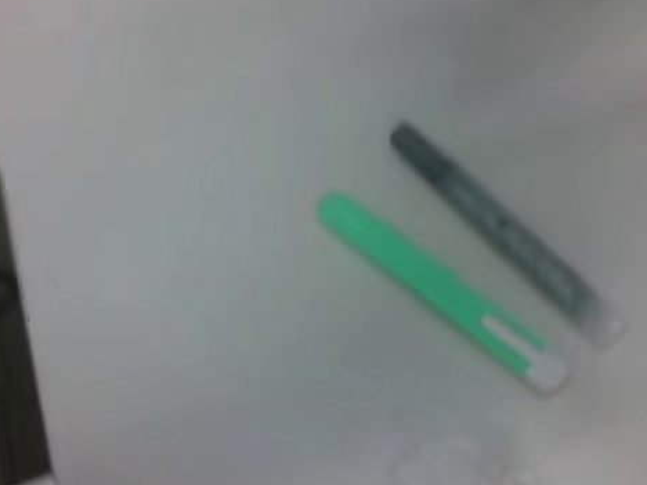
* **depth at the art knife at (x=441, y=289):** 34 cm
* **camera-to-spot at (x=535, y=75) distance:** 39 cm
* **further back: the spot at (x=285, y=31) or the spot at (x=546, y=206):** the spot at (x=285, y=31)
